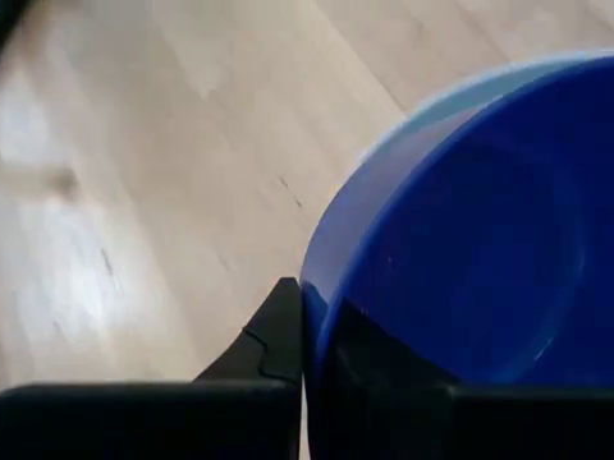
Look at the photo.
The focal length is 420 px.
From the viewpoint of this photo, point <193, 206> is 27.5 centimetres away.
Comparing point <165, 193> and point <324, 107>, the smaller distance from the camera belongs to point <324, 107>.
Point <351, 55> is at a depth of 22.8 centimetres.
